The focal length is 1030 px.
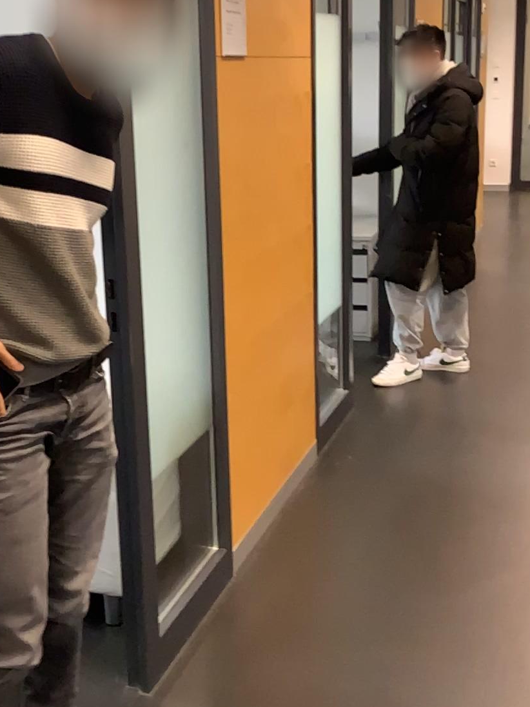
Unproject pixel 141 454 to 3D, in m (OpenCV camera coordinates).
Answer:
(-0.30, 0.24, 2.50)

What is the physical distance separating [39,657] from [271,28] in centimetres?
217

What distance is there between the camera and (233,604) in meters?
3.08

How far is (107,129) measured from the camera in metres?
1.83

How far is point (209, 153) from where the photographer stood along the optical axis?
288cm

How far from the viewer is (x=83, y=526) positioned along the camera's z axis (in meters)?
2.03

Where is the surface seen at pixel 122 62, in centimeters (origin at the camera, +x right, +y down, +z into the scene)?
(-26, -53, 185)

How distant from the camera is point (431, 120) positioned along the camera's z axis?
4.83m

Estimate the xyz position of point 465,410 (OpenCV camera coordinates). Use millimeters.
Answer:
(897, 254, 4710)

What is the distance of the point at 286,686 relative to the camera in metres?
2.66

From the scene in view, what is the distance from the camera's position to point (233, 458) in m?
3.31

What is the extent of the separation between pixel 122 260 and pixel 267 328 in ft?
4.09

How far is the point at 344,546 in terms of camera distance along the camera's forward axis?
3.43m

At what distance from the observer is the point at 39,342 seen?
182 centimetres

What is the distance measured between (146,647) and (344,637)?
56cm
